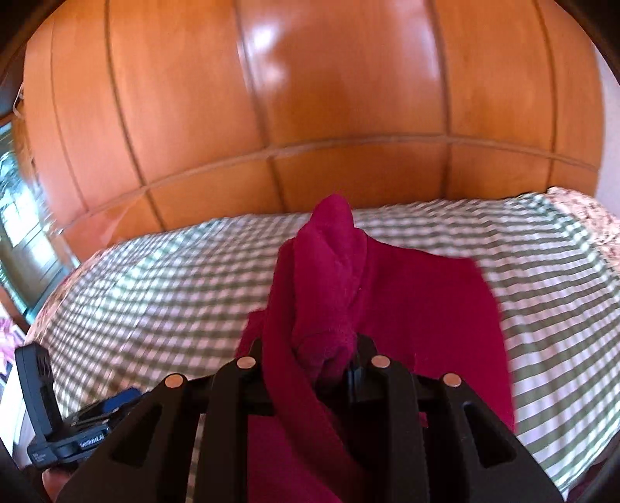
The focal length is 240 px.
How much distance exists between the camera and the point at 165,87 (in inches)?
14.03

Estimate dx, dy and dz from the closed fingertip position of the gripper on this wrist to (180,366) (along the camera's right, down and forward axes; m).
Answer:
(-0.152, 0.094, 0.106)

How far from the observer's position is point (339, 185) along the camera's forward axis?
0.48m

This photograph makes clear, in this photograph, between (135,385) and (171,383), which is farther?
(135,385)

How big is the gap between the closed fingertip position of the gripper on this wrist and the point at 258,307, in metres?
0.18

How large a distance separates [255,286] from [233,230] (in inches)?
8.51

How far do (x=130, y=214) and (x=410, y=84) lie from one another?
817 mm

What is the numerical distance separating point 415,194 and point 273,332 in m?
0.48

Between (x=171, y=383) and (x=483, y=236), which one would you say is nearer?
(x=171, y=383)

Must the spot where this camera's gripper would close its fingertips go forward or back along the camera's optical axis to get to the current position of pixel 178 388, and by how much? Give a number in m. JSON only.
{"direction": "back", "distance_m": 0.069}

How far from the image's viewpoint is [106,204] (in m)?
0.57

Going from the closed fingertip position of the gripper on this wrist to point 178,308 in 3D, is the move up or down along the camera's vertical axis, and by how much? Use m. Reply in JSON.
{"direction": "down", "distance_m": 0.039}

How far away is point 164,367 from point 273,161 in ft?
1.39

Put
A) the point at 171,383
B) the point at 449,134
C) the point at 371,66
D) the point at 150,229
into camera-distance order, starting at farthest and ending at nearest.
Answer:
the point at 150,229 → the point at 449,134 → the point at 371,66 → the point at 171,383

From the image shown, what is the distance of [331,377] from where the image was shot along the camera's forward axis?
0.08 meters

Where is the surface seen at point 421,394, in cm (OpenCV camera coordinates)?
(3.9, 4.6, 6.4)

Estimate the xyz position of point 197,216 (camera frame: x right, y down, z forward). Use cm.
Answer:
(-28.3, -11.1, 56.8)

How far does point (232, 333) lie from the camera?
0.884 feet

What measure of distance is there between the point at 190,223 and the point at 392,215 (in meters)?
0.51

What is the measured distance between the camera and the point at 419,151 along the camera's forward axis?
0.40m

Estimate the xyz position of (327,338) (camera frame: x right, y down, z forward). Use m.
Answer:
(0.007, 0.027, 0.076)

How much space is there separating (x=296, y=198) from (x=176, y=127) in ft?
1.09

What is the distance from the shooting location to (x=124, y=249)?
1.900 ft

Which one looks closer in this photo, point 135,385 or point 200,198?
point 135,385

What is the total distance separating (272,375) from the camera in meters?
0.07

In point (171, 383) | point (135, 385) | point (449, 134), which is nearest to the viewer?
point (171, 383)

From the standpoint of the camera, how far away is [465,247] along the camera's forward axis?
31.1 cm
